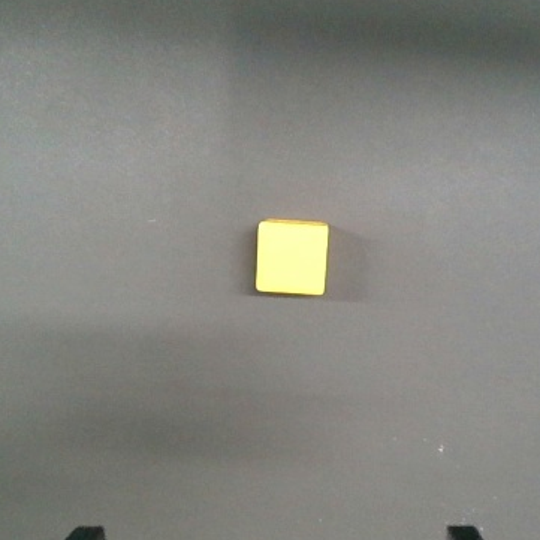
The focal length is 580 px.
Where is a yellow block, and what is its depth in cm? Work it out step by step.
Position in the image: (290, 246)
Edges: (290, 292), (293, 220)
Apparent size = sqrt((293 - 290)^2 + (292 - 220)^2) = 72 px
Real size: about 5.2 cm
Depth = focal length * real size / apparent size = 580 * 5.2 / 72 = 41.9 cm
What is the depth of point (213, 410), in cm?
50.2
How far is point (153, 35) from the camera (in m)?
0.434
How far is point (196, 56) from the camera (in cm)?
43.7
